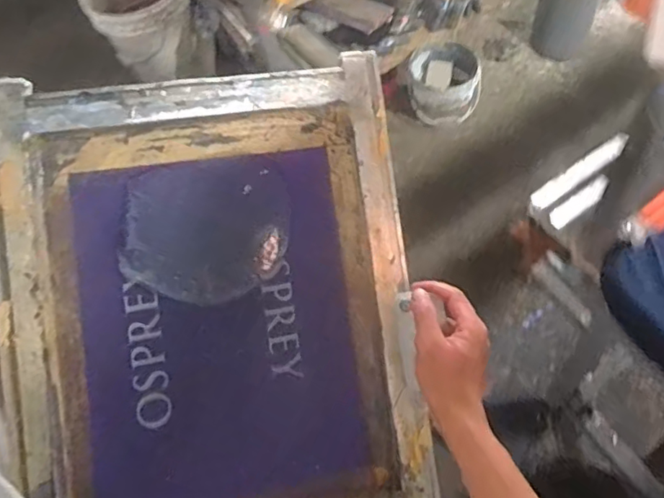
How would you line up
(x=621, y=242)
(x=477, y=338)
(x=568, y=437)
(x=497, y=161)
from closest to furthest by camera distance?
(x=477, y=338) < (x=621, y=242) < (x=568, y=437) < (x=497, y=161)

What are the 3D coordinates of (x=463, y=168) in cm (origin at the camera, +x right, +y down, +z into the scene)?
(43.8, -26.5, 182.2)

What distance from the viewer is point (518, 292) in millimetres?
1578

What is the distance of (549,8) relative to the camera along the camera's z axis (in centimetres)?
182.9

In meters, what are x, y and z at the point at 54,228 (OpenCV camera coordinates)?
(-0.261, -0.025, 0.589)

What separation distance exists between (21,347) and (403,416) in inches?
14.12

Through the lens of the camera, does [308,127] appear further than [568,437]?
No

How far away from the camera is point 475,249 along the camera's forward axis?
1.652 meters

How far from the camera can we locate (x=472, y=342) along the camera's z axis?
1.754 feet

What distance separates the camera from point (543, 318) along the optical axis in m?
1.541

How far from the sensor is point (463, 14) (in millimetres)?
1786

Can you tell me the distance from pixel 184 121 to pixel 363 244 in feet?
0.737

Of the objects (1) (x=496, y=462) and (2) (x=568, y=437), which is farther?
(2) (x=568, y=437)

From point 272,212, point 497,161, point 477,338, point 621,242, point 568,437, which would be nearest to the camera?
point 477,338

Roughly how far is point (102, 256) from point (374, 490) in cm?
35.5

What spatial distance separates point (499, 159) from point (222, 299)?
4.595ft

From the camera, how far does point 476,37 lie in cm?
197.9

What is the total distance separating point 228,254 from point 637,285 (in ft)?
1.610

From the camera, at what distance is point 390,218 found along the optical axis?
0.601 metres

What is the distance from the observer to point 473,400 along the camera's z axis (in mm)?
511

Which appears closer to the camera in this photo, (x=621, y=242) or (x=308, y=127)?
(x=308, y=127)

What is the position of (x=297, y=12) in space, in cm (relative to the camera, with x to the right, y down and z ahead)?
(-11.5, -80.4, 186.8)

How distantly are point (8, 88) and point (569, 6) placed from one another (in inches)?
70.83
